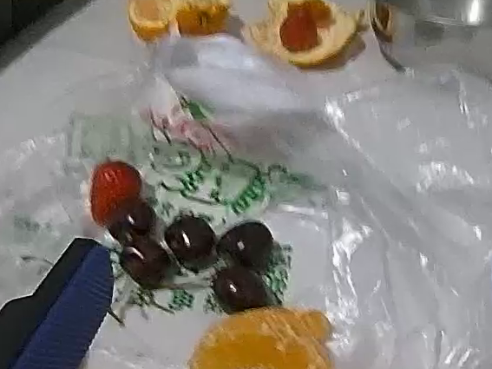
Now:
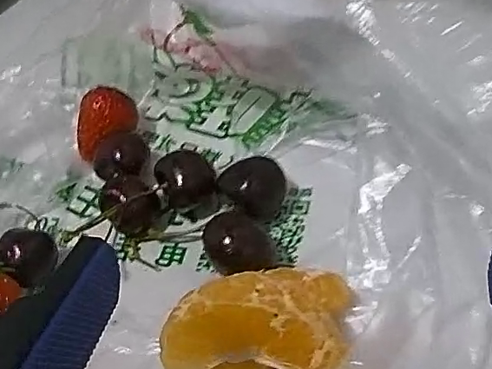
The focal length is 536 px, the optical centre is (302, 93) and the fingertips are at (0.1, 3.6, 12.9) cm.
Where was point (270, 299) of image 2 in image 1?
[276, 328]
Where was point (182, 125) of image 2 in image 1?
[178, 192]
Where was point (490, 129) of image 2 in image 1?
[433, 199]
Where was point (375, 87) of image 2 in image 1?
[341, 164]
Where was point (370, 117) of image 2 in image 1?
[338, 188]
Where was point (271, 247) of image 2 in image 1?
[265, 292]
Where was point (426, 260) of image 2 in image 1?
[385, 299]
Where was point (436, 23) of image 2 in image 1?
[391, 120]
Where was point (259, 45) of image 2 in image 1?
[246, 129]
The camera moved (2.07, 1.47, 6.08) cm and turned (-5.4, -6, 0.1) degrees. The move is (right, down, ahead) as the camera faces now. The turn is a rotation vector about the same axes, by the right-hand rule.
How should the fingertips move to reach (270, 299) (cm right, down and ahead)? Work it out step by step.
In image 1: (276, 328)
Lens distortion: noticeable, but triangulation still works here
Corrected for the turn = (276, 328) rotated by (5.4, 6, -0.1) degrees = (333, 270)
Shift in x = 333 - 270 = 63 px
Pixels from centre = 333 - 302 = 31 px
Depth = (focal length * move right - pixels from centre * move ahead) / shift = (536 * 2.07 - 31 * 6.08) / 63 = (1109.52 - 188.48) / 63 = 921.04 / 63 = 14.6 cm
Right of the camera ~ -0.9 cm
Down from the camera ~ 5.9 cm
From the fingertips = (right, down, depth) - fingertips = (-0.9, 5.9, 14.6) - (0.1, 3.6, 12.9) = (-1.0, 2.3, 1.7) cm
Would closing now pinch that exact spot? no
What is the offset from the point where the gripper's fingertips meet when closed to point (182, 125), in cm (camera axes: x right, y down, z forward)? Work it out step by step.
In image 1: (178, 192)
Lens distortion: small
Corrected for the turn = (178, 192) rotated by (5.4, 6, -0.1) degrees = (237, 139)
Shift in x = 237 - 182 = 55 px
Pixels from centre = 237 - 302 = -65 px
Depth = (focal length * move right - pixels from centre * move ahead) / shift = (536 * 2.07 - (-65) * 6.08) / 55 = (1109.52 - (-395.2)) / 55 = 1504.72 / 55 = 27.4 cm
Right of the camera = (x - centre x) * depth / focal length = (182 - 302) * 27.4 / 536 = -6.1 cm
Down from the camera = (y - centre y) * depth / focal length = (125 - 93) * 27.4 / 536 = 1.6 cm
From the fingertips = (right, down, depth) - fingertips = (-6.1, 1.6, 27.4) - (0.1, 3.6, 12.9) = (-6.2, -2.0, 14.5) cm
Would closing now pinch that exact spot? no
